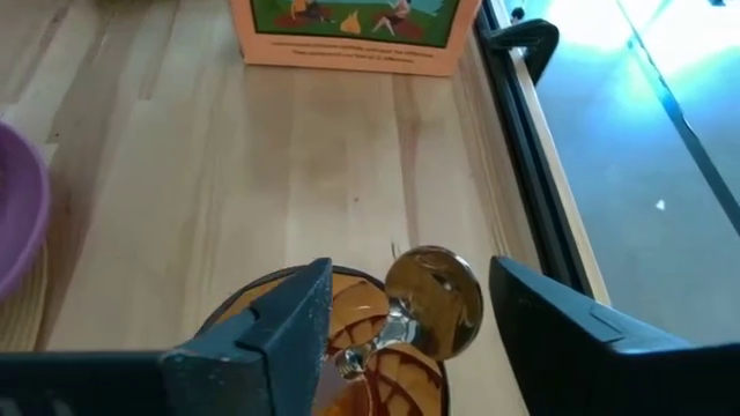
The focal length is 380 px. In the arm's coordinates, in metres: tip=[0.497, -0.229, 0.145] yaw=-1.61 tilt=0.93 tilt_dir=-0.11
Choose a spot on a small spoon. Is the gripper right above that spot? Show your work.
Small spoon: at (430, 297)
Going straight down, the gripper lands at: (413, 274)
Error right in the picture ≈ 0.005 m
Error up in the picture ≈ -0.006 m
Picture right, in the arm's axes = (cos(yaw), sin(yaw)) = (cos(-1.61), sin(-1.61)) = (-0.039, -0.999)
Picture up, in the arm's axes = (-sin(yaw), cos(yaw)) = (0.999, -0.039)
Move = error right × picture right + error up × picture up = 0.005 × (-0.039, -0.999) + (-0.006) × (0.999, -0.039) = (-0.006, -0.005) m
Goal = tip + move = (0.497, -0.229) + (-0.006, -0.005) = (0.491, -0.234) m
Length of the move = √((-0.006)² + (-0.005)²) = 0.008 m
Lined up (within 0.02 m)? 0.008 < 0.02, so yes
